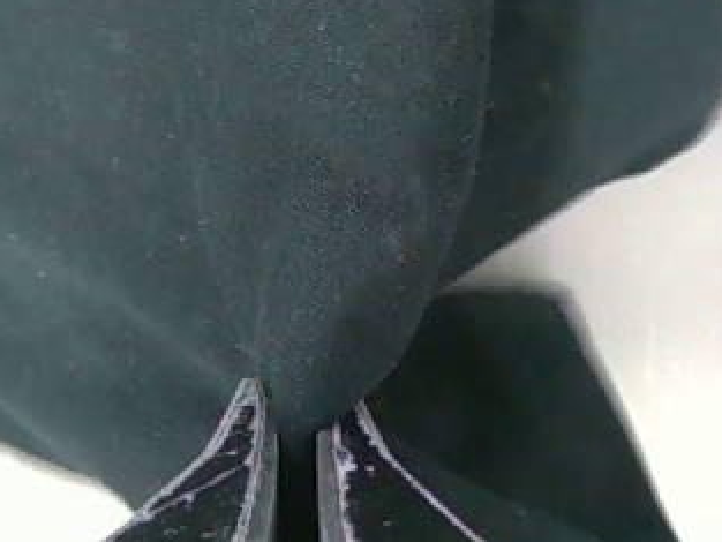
What is the depth value of point 314,418 (centimetres)? Somewhere near 12 cm.
Please tell me the depth of point 702,217 as seen from the camera. Report lengths in centimetres. Around 33 cm.
Is point 3,540 nearer the camera than point 653,328, or is it the reverse? Point 653,328.
What depth would a depth sensor at the camera report for point 716,204 (centimetres)? About 33 cm from the camera.
How far off is point 653,328 from point 86,529 (centimetres)? I'd say 24 cm.
